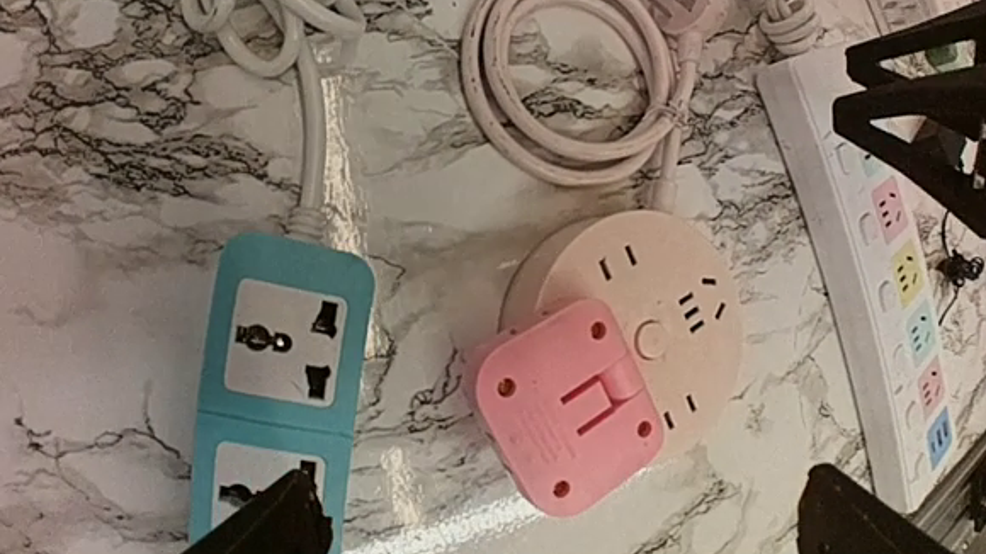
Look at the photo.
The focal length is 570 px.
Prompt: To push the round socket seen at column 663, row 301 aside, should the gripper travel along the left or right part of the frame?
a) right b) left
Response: a) right

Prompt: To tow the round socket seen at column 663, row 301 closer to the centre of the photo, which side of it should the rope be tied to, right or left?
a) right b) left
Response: b) left

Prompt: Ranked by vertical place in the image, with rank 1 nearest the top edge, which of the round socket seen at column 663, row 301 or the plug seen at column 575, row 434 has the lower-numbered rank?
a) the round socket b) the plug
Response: a) the round socket

